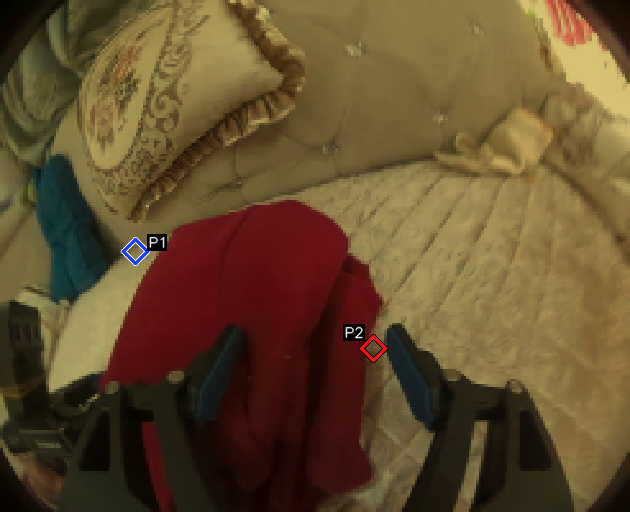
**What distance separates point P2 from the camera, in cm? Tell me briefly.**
It's roughly 13.7 cm from the lens.

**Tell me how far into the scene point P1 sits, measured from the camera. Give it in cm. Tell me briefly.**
Estimated at 49.4 cm.

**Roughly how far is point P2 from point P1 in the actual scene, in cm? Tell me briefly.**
They're about 62.0 cm apart.

